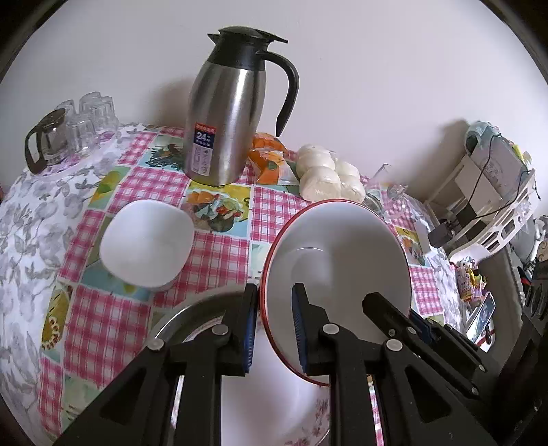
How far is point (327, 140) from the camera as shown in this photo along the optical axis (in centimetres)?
50.9

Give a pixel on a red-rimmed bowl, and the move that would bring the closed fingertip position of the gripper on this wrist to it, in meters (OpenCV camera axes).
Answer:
[337,247], offset (0.052, -0.026, 0.031)

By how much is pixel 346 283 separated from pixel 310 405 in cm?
15.2

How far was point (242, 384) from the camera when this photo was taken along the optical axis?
0.606 feet

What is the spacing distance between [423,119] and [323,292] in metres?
0.616

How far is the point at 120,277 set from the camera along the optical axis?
0.566 feet

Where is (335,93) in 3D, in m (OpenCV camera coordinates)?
(0.149, -0.340, 0.403)

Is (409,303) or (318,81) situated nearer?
(409,303)

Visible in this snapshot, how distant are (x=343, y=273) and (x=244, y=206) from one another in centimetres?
23.5

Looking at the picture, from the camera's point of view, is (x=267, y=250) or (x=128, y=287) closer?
(x=128, y=287)

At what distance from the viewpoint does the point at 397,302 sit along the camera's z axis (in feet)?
0.425

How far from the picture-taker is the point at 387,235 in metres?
0.137

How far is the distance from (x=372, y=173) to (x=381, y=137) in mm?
130

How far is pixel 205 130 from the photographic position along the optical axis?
0.898 feet

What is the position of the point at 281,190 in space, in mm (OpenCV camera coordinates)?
(17, -90, 409)

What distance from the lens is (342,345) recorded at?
0.068 m

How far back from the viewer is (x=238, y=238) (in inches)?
12.51

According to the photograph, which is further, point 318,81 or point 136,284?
point 318,81
